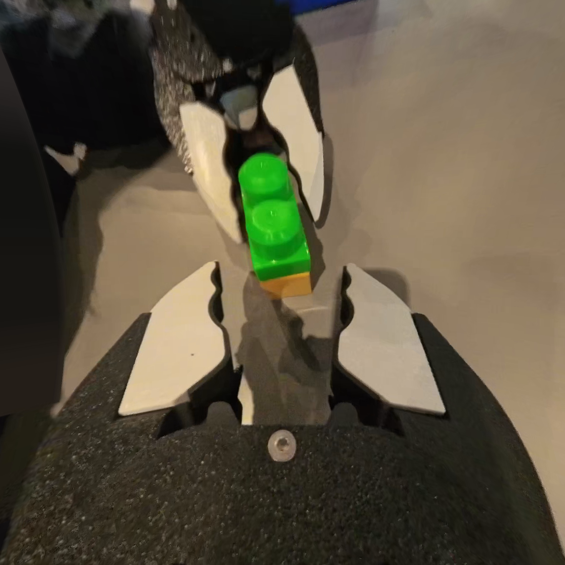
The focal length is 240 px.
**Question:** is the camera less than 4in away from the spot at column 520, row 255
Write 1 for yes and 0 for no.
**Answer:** 0

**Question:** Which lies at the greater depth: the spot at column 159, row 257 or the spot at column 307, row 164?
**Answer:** spot at column 159, row 257

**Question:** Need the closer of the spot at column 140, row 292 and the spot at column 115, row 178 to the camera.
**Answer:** spot at column 140, row 292

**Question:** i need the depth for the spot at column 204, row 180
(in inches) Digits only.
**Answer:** 6.3

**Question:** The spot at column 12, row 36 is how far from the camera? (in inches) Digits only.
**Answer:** 8.2

